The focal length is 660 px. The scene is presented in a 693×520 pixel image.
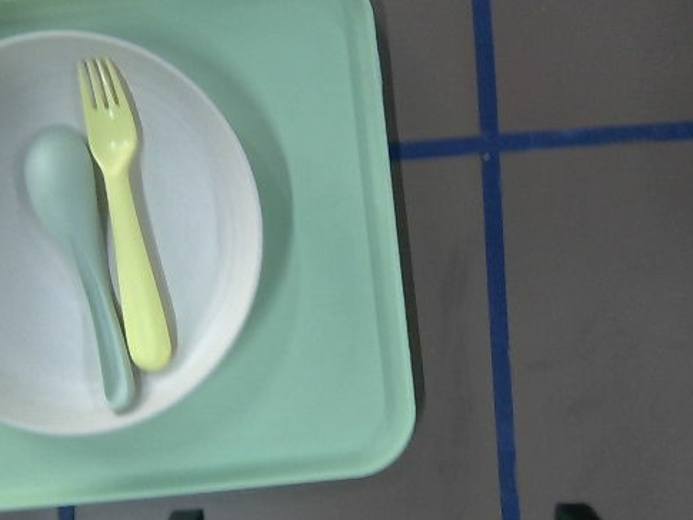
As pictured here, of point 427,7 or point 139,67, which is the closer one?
point 139,67

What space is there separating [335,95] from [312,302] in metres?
0.11

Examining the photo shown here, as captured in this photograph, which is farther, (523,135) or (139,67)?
(523,135)

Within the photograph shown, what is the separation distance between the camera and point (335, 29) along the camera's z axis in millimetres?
358

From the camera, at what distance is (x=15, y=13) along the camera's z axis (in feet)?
1.16

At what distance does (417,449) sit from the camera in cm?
35.7

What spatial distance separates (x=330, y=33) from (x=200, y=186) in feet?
0.35

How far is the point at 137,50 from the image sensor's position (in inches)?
12.96

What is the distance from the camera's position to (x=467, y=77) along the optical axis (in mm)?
359

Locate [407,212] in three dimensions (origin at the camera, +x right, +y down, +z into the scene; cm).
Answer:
(3.3, -2.5, 35.8)

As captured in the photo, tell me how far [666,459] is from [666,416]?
23 millimetres

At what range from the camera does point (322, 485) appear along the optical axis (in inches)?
14.01

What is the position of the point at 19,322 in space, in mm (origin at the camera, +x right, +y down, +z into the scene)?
(-175, 33, 349)

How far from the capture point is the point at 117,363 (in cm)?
34.2

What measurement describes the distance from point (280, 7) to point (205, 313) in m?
0.17

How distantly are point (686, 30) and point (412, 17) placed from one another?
0.474 ft

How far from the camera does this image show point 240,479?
0.34m

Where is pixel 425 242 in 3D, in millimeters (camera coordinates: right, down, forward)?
(42, -9, 358)

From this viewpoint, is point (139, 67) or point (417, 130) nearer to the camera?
point (139, 67)

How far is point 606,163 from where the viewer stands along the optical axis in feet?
1.18

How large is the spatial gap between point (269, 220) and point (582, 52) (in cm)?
18.8
